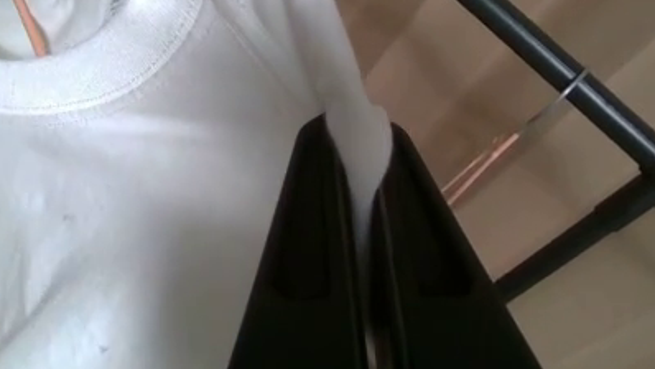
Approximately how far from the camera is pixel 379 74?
0.690m

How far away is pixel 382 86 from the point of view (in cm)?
69.5

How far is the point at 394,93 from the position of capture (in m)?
0.693

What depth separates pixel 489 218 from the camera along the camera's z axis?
2.278 feet
